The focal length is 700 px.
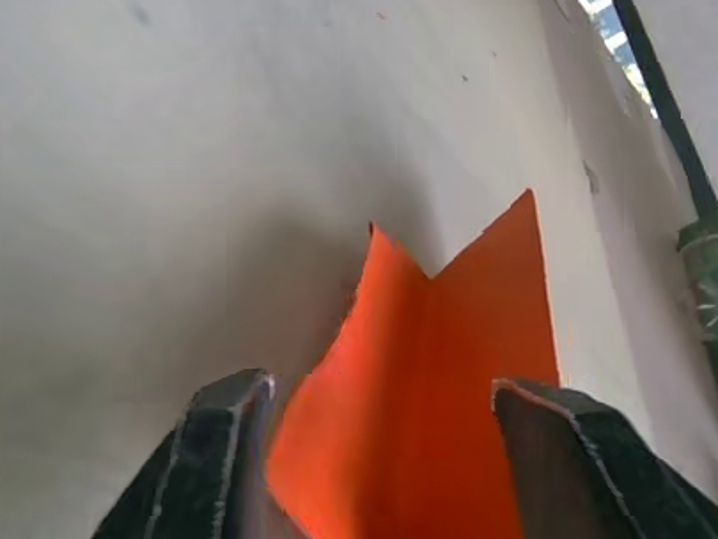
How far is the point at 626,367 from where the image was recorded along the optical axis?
32.3 cm

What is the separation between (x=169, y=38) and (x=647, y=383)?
0.942ft

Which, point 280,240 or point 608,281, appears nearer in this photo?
point 280,240

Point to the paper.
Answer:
(429, 422)

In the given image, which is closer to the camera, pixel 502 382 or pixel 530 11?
pixel 502 382

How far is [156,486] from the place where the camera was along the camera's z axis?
0.070 meters

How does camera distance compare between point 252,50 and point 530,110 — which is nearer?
point 252,50

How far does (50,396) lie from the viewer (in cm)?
8.7

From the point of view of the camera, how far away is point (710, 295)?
1.607 feet

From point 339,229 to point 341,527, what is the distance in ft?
0.239

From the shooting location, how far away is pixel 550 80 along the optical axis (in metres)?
0.462

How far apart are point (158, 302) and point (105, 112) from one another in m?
0.036

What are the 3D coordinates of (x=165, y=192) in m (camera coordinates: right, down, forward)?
(-0.034, -0.014, 0.124)

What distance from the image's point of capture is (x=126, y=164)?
0.119 meters

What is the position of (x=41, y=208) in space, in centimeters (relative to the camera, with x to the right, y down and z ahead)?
(-4.6, -0.9, 10.0)

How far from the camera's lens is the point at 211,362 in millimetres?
115

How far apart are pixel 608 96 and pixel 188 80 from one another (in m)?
0.545

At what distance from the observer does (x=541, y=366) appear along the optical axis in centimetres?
14.0
